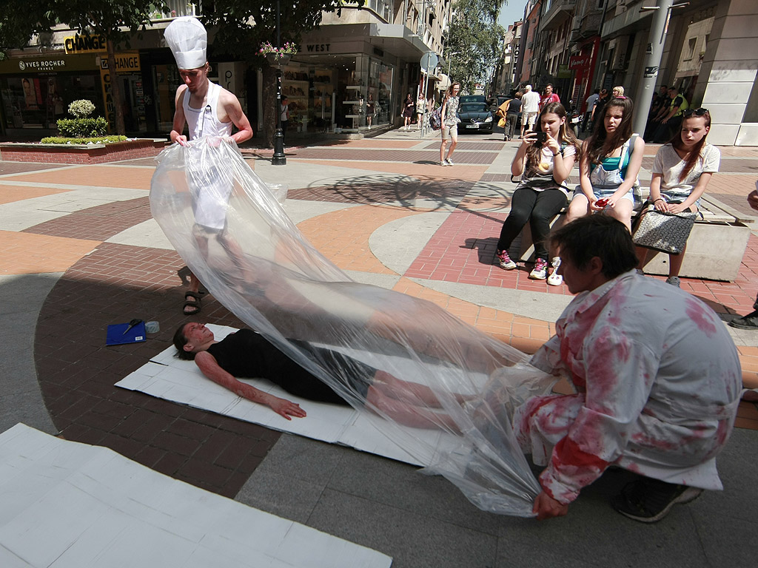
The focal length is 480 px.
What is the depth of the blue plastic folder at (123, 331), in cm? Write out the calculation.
Endpoints: (106, 336), (145, 330)
True span ≈ 28.9 cm
Apparent span = √((145 − 106)² + (336 − 330)²) = 39 px
Depth = focal length × true span ÷ apparent span = 480 × 28.9 ÷ 39 = 355.7 cm
